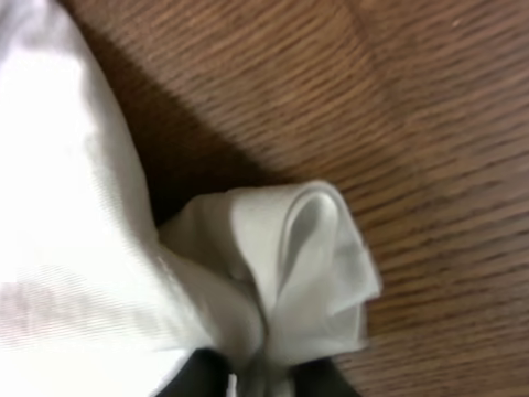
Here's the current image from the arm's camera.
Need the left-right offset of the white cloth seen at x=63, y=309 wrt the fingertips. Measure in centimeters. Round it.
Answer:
5 centimeters to the left, approximately.
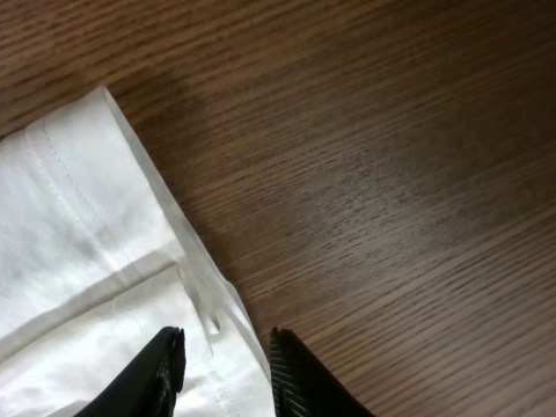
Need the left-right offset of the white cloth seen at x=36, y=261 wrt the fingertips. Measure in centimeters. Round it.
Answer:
7 centimeters to the left, approximately.
